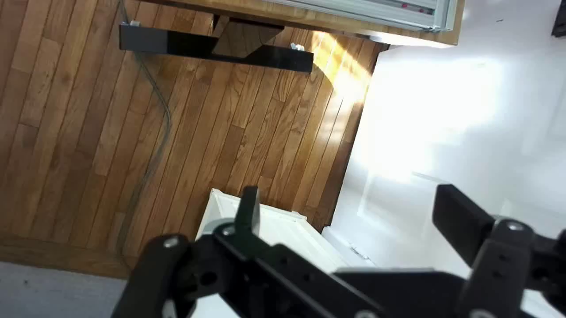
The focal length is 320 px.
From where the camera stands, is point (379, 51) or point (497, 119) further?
point (379, 51)

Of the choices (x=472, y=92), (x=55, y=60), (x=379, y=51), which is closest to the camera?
(x=472, y=92)

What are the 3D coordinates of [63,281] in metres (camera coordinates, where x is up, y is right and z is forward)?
(-0.433, -0.798, 1.168)

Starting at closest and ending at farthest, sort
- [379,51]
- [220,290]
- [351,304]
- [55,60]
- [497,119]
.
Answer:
1. [351,304]
2. [220,290]
3. [497,119]
4. [55,60]
5. [379,51]

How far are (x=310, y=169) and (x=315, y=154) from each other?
0.067 meters

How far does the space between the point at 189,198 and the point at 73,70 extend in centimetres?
59.0

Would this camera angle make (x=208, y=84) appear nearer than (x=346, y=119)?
Yes

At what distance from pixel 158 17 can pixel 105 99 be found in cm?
33.8

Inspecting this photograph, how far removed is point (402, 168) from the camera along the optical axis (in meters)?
1.132

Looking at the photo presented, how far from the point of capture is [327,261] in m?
0.930

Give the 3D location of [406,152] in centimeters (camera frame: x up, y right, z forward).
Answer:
(3.1, 42.2, 113.1)

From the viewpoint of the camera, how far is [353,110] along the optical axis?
1437 millimetres

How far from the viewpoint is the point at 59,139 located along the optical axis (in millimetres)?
1103

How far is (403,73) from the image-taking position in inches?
49.26

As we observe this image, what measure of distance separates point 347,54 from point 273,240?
86.8cm

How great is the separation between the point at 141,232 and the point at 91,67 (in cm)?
61.7

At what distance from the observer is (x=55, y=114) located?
1.086m

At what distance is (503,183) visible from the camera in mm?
775

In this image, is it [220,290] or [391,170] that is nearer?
[220,290]

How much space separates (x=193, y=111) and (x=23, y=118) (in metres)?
0.536

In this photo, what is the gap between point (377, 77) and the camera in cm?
140.8

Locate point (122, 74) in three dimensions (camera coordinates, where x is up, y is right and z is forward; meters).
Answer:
(0.298, -0.562, 1.122)

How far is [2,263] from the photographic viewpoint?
1.128m
